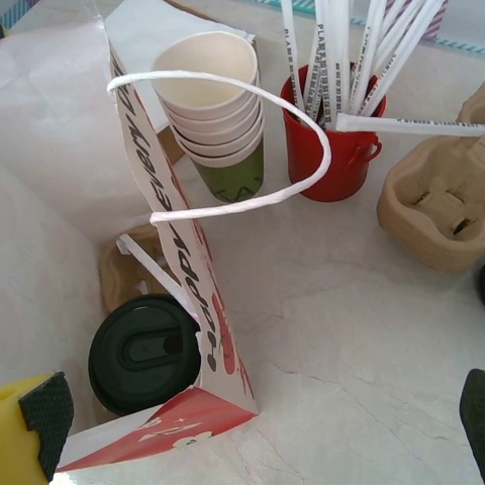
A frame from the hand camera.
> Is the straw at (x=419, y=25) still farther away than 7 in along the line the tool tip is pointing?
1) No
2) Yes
2)
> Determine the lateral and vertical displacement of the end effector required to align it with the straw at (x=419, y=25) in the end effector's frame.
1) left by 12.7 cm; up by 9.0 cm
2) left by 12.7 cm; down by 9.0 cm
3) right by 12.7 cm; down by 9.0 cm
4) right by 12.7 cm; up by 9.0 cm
4)
